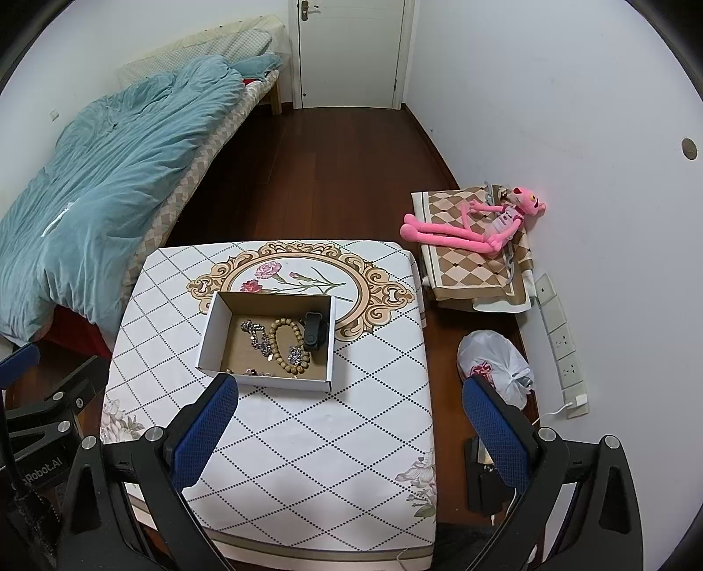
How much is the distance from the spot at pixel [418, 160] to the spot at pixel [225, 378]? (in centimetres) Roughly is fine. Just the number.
172

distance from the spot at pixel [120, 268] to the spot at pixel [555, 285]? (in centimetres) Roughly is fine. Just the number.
110

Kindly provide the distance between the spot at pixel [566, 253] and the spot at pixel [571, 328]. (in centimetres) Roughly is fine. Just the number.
21

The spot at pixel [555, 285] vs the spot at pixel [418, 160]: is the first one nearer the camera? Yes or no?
yes

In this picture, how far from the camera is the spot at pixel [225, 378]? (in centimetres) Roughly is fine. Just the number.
10

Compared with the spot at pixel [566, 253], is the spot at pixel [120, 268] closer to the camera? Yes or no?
yes

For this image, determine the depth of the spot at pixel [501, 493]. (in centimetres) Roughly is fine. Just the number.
58

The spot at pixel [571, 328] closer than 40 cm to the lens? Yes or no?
no

